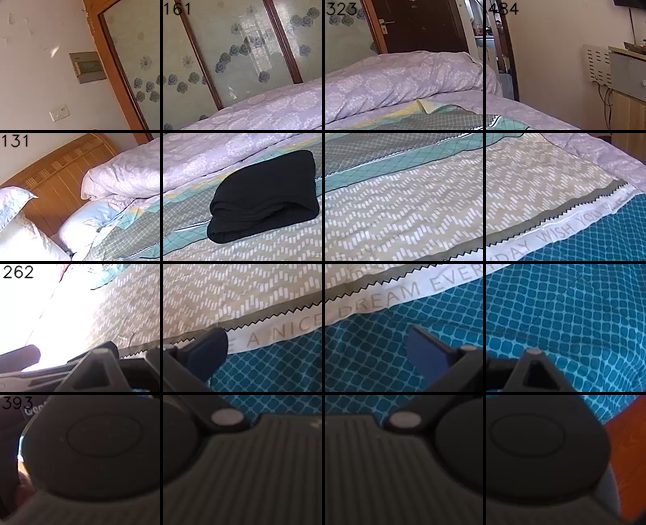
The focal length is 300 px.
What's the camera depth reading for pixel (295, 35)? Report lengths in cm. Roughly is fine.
173 cm
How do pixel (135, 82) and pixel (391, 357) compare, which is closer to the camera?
pixel (391, 357)
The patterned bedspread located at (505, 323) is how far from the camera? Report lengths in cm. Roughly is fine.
24 cm
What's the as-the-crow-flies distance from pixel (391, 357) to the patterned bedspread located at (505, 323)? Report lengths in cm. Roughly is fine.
12 cm
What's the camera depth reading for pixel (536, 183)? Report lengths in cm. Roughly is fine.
39 cm
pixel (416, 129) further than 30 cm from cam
yes
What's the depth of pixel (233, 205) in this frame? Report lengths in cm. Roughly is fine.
51 cm
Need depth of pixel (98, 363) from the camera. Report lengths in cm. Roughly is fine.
7 cm
